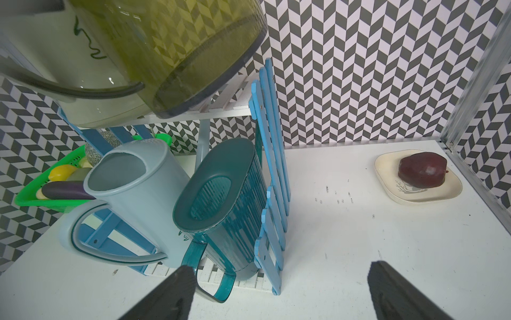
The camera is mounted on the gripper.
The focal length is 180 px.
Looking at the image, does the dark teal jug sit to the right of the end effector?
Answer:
no
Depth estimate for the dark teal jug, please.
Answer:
That's 25.4 cm.
